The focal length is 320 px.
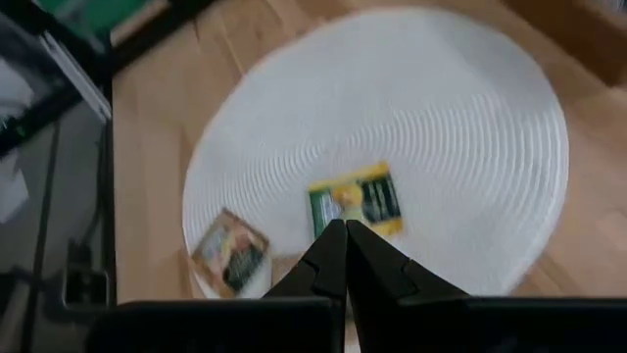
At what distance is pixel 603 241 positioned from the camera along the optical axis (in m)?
0.196

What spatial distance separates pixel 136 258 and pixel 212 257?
0.360 feet

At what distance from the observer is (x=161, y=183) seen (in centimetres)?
38.8

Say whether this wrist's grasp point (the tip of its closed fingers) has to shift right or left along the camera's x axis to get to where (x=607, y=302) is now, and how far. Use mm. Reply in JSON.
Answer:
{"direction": "right", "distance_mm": 22}

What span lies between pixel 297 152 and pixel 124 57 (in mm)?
452

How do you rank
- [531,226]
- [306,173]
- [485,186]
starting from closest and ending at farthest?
[531,226] → [485,186] → [306,173]

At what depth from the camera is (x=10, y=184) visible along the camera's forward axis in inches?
90.45

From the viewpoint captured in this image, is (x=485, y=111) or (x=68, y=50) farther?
(x=68, y=50)

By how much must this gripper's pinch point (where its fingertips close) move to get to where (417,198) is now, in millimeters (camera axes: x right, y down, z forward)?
(68, -2, 144)

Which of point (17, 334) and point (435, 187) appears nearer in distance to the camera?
point (435, 187)

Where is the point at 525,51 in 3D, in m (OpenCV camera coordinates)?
(0.182, -0.111, 0.278)

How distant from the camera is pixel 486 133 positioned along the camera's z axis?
25.5cm

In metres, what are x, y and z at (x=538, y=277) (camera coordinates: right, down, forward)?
(0.139, 0.063, 0.200)

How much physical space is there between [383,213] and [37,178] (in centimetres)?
277.7

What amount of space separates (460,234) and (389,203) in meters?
0.058

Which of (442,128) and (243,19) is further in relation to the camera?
(243,19)

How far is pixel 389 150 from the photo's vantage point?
28.3 cm

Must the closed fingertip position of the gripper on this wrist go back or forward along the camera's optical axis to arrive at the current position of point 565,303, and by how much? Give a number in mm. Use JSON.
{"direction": "back", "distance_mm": 74}

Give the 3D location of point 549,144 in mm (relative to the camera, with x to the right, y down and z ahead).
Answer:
(170, -25, 234)

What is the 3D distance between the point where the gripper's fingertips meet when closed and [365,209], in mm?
159

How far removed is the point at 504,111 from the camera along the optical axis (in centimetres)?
25.9

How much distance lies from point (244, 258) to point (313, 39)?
0.279m

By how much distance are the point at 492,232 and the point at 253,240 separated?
0.643 feet

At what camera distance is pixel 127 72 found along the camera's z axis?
0.573 metres

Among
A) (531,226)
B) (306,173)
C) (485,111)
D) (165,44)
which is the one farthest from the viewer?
(165,44)

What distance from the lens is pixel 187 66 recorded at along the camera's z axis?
495mm

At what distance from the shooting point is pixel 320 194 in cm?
29.0
